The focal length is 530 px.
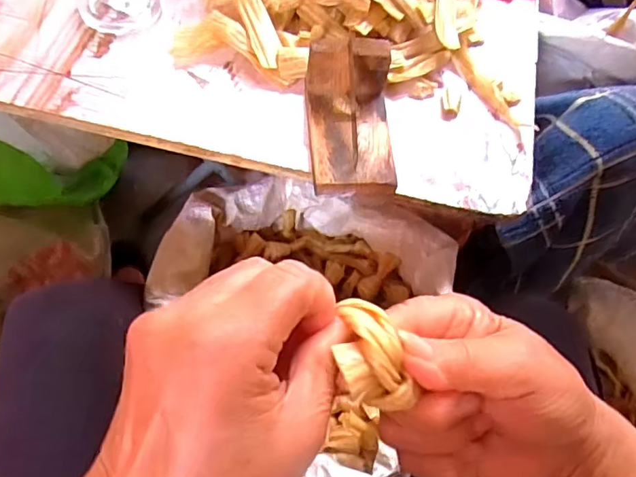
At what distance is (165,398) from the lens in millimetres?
163

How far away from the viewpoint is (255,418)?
16.6 centimetres

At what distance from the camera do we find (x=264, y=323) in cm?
16.8

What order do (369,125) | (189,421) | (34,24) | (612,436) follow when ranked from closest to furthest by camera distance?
(189,421)
(612,436)
(369,125)
(34,24)

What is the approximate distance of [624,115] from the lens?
17.71 inches

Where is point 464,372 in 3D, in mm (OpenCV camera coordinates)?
(58, 53, 206)

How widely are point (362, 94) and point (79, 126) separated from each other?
0.720 feet

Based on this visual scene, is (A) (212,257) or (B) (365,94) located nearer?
(B) (365,94)

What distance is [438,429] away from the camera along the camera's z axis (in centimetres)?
21.0

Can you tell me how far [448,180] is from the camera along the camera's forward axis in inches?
16.20

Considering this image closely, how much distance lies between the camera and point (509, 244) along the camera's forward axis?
18.89 inches

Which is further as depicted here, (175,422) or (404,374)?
(404,374)

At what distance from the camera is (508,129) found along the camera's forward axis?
441mm

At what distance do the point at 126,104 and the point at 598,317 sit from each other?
0.540m

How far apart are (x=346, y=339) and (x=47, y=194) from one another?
0.613 m

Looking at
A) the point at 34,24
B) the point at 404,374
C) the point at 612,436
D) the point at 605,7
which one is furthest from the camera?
the point at 605,7

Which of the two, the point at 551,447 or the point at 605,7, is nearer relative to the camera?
the point at 551,447

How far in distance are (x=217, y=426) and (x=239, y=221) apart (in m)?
0.376

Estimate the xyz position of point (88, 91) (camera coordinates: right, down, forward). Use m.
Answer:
(-0.181, -0.116, 0.421)

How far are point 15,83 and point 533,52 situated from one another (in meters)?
0.442

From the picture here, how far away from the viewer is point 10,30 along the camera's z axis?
442mm

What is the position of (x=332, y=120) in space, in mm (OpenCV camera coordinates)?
(11, -90, 402)

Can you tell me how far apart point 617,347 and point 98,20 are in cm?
63.9
